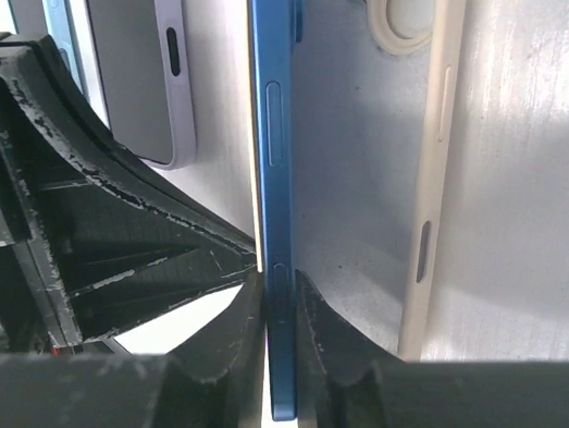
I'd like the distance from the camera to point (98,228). Point (98,228) sits about 0.148m away.
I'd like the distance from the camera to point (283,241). Point (283,241) sits about 0.105m away.
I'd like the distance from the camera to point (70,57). Point (70,57) sits about 0.260m away.
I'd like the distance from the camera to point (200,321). Point (200,321) sits about 0.252m away.
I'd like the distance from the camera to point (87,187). Point (87,187) sits about 0.139m away.
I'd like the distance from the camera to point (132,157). Point (132,157) sits about 0.151m away.
